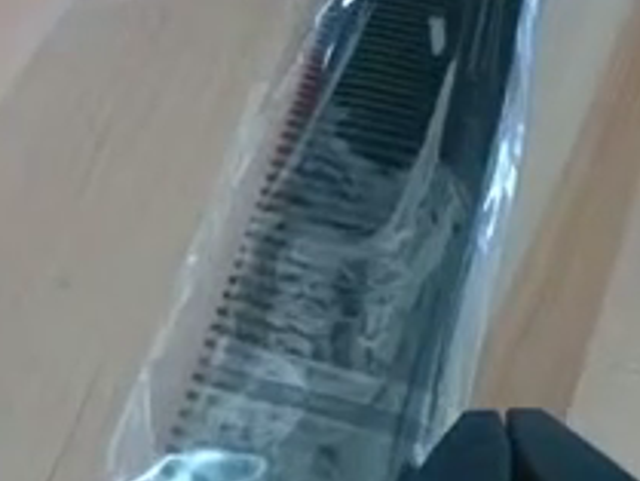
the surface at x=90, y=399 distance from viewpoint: 12.2 cm.
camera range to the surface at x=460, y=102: 14.5 cm.
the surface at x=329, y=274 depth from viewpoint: 13.1 cm.
